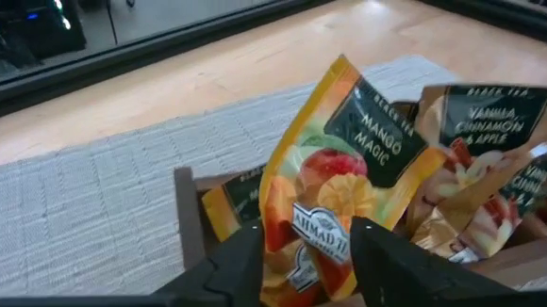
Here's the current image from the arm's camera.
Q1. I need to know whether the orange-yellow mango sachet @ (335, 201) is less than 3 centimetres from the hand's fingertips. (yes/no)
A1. Yes.

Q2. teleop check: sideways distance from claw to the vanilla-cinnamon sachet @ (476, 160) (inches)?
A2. 2.8 inches to the right.

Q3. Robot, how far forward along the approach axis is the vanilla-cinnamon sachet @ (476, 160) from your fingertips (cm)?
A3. 2.2 centimetres.

